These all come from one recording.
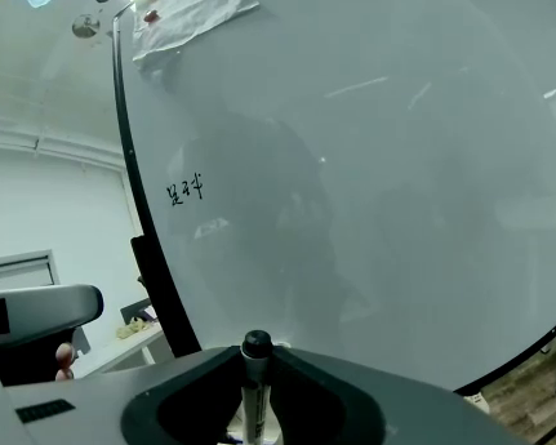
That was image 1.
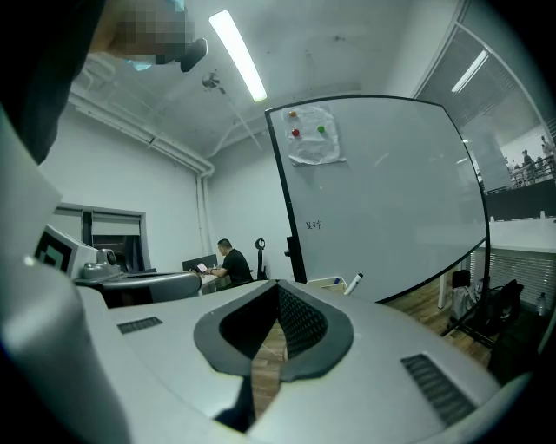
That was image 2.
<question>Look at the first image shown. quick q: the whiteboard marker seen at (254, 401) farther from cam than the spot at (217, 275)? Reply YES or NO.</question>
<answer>NO</answer>
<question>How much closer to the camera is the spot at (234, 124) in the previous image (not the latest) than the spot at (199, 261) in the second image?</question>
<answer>184.6 cm</answer>
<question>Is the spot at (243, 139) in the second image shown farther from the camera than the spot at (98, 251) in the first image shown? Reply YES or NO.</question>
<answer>YES</answer>
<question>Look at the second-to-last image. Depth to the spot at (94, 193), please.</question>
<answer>191.3 cm</answer>
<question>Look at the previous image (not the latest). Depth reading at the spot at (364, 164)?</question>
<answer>17.7 cm</answer>
